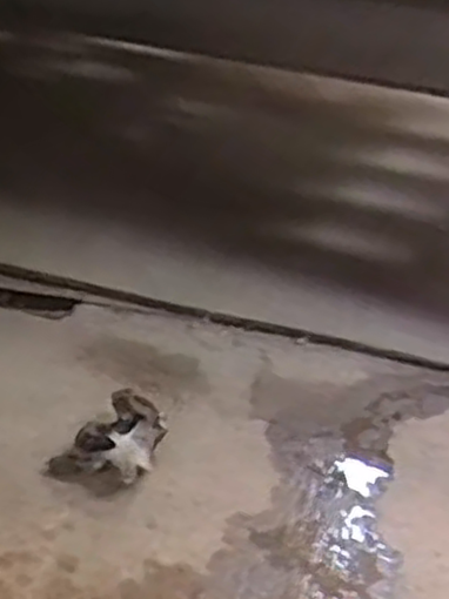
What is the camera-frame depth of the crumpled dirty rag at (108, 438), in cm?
88.9
